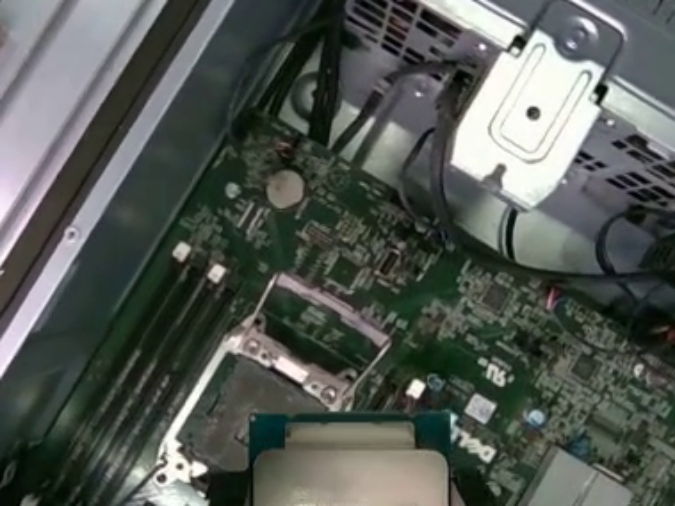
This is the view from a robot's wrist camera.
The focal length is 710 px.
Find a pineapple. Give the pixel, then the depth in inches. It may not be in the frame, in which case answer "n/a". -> n/a
Has the socket at pixel <234, 412> got more than 7 in of space between it and the camera? Write 1 for yes and 0 for no. It may not be in the frame, in which case answer "n/a". -> 1
More than 7.2 in between the camera and the point at <278, 75>? Write 1 for yes and 0 for no. -> 1
What distance is the point at <296, 31> from the camera at? Answer in a sentence. -> That's 13.9 in.
